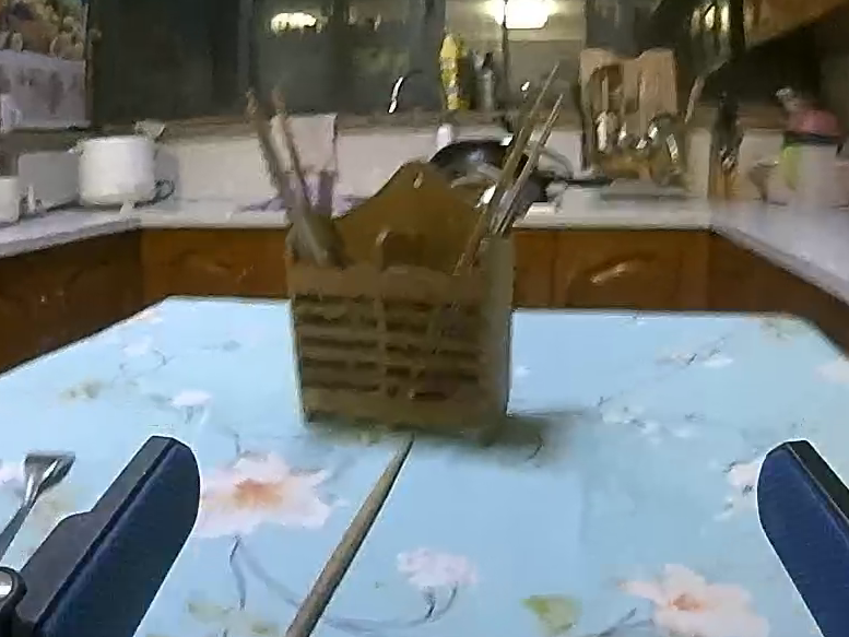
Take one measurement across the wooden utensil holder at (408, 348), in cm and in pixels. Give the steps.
Real size: about 11.1 cm
Opposite edges: (401, 266), (415, 427)
Size in pixels = sqrt((415 - 401)^2 + (427 - 266)^2) = 162 px
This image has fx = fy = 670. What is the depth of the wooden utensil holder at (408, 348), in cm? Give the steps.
Depth = focal length * real size / size in pixels = 670 * 11.1 / 162 = 45.9 cm
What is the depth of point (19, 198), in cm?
143.5
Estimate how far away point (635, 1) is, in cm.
207.6
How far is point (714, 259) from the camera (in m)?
1.397
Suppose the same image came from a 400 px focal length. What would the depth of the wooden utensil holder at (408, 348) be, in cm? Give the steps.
Depth = focal length * real size / size in pixels = 400 * 11.1 / 162 = 27.4 cm
